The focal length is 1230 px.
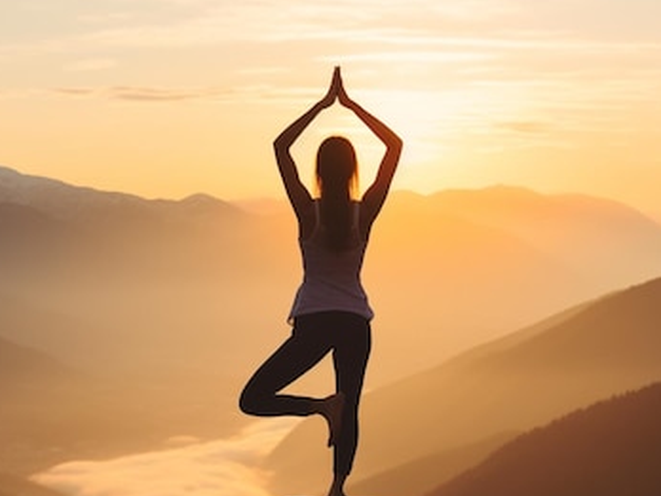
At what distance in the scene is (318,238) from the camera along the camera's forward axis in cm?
1208

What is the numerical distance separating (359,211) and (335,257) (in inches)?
20.5

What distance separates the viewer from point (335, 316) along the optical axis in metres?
12.1

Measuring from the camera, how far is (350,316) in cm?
1212

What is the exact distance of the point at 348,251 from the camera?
12.1 m

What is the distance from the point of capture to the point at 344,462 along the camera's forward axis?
42.6ft

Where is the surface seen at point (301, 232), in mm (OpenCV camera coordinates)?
(-294, -151, 12339)

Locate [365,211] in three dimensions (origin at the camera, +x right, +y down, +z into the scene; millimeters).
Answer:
(351, -359, 12321)

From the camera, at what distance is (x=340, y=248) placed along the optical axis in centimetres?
1206

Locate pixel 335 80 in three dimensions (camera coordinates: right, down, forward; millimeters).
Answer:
(49, -1701, 12637)

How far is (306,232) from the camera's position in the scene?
481 inches

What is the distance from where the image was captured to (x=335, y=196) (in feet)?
38.8

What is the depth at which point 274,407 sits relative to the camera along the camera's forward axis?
1235 centimetres
